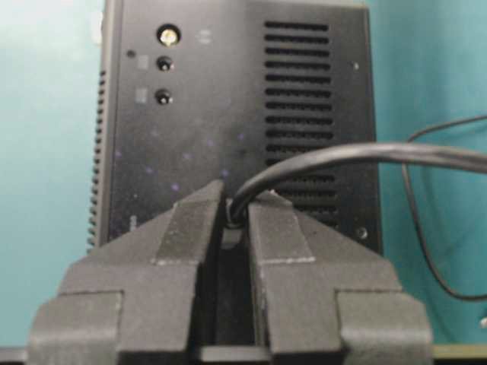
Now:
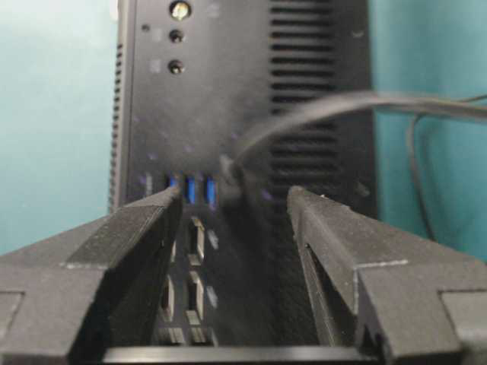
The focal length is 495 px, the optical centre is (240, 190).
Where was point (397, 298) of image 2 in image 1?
on the gripper
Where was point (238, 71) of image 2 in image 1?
[230, 103]
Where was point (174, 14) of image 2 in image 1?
[162, 39]
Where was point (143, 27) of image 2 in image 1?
[128, 53]
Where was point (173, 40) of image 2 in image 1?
[160, 68]
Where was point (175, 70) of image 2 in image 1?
[162, 100]
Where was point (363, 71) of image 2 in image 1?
[360, 105]
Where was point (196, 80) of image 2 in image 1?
[185, 113]
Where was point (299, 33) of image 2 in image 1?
[295, 63]
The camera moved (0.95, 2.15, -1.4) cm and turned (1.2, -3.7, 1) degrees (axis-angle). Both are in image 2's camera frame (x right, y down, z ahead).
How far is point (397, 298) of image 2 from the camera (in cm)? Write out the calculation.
Same point in image 1: it moves with the camera, so can't triangulate
Estimated depth ≈ 8.0 cm
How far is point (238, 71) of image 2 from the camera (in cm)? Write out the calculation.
Same point in image 1: (230, 103)
Lens distortion: small
Without the rotation = (230, 103) rotated by (-1.2, 3.7, -1) degrees = (261, 114)
Shift in y = 114 − 71 = 43 px
Pixels from centre = 114 − 190 = -76 px
Depth = (focal length × move down − pixels from centre × move ahead) ÷ shift = (495 × 2.15 − (-76) × (-1.4)) ÷ 43 = (1064.25 − 106.4) ÷ 43 = 957.85 ÷ 43 = 22.3 cm
